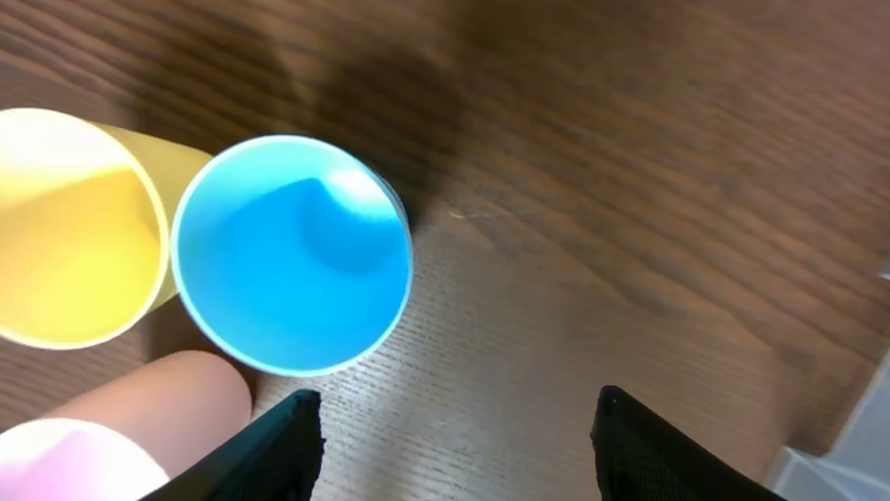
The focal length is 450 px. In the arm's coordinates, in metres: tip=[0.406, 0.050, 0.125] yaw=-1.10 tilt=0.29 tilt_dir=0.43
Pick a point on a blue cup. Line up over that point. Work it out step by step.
Blue cup: pixel (291, 256)
Where the gripper would land: (443, 271)
Error right in the picture ≈ -0.070 m
Error up in the picture ≈ 0.011 m
Picture right, in the arm's axes = (cos(yaw), sin(yaw)) = (cos(-1.10), sin(-1.10)) = (0.454, -0.891)
Picture up, in the arm's axes = (-sin(yaw), cos(yaw)) = (0.891, 0.454)
Move = error right * picture right + error up * picture up = -0.070 * (0.454, -0.891) + 0.011 * (0.891, 0.454) = (-0.022, 0.067) m
Target = tip + move = (0.406, 0.050) + (-0.022, 0.067) = (0.384, 0.117) m
Distance to move = sqrt((-0.022)^2 + 0.067^2) = 0.071 m
Already lined up (within 0.02 m)? 0.071 >= 0.02, so no
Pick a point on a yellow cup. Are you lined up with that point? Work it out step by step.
Yellow cup: pixel (70, 228)
Where the gripper would land: (443, 271)
Error right in the picture ≈ -0.148 m
Error up in the picture ≈ 0.026 m
Picture right, in the arm's axes = (cos(yaw), sin(yaw)) = (cos(-1.10), sin(-1.10)) = (0.454, -0.891)
Picture up, in the arm's axes = (-sin(yaw), cos(yaw)) = (0.891, 0.454)
Move = error right * picture right + error up * picture up = -0.148 * (0.454, -0.891) + 0.026 * (0.891, 0.454) = (-0.044, 0.144) m
Target = tip + move = (0.406, 0.050) + (-0.044, 0.144) = (0.362, 0.194) m
Distance to move = sqrt((-0.044)^2 + 0.144^2) = 0.151 m
Lined up (within 0.02 m)? 0.151 >= 0.02, so no
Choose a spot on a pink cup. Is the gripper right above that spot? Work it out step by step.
Pink cup: pixel (132, 416)
Where the gripper would land: (443, 271)
Error right in the picture ≈ -0.115 m
Error up in the picture ≈ -0.041 m
Picture right, in the arm's axes = (cos(yaw), sin(yaw)) = (cos(-1.10), sin(-1.10)) = (0.454, -0.891)
Picture up, in the arm's axes = (-sin(yaw), cos(yaw)) = (0.891, 0.454)
Move = error right * picture right + error up * picture up = -0.115 * (0.454, -0.891) + (-0.041) * (0.891, 0.454) = (-0.089, 0.084) m
Target = tip + move = (0.406, 0.050) + (-0.089, 0.084) = (0.317, 0.134) m
Distance to move = sqrt((-0.089)^2 + 0.084^2) = 0.122 m
Lined up (within 0.02 m)? 0.122 >= 0.02, so no
